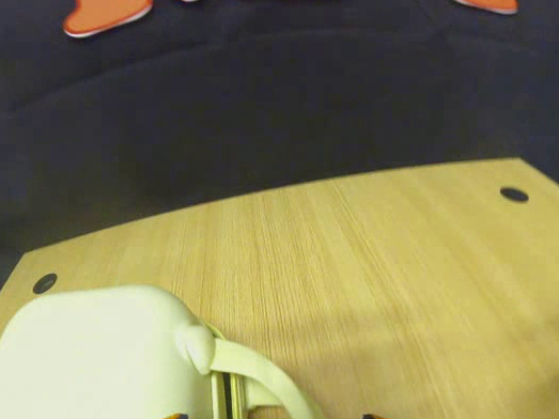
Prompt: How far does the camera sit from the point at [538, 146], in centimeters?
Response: 58.8 cm

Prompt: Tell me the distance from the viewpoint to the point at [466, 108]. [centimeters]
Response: 52.3 cm

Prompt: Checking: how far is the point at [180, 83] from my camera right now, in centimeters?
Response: 44.0 cm

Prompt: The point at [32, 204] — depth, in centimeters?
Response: 50.6 cm

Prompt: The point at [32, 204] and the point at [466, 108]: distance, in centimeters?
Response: 79.0 cm

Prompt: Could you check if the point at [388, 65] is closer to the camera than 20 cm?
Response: no

